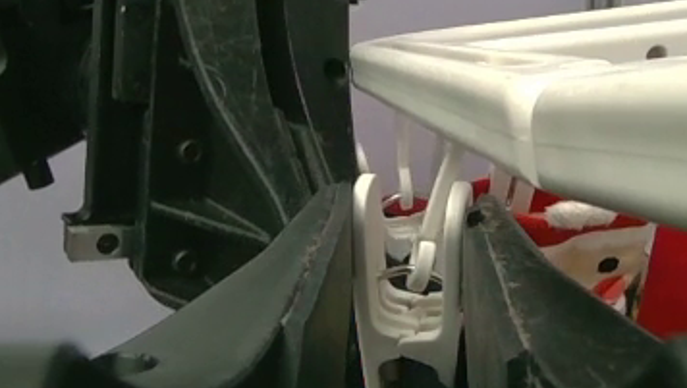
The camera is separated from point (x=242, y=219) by 21.6 cm.
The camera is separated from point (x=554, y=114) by 10.2 cm.
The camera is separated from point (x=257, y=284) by 10.2 cm.
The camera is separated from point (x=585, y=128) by 9.6 cm.
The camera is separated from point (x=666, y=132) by 8.4 cm.
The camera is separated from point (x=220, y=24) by 21.1 cm.
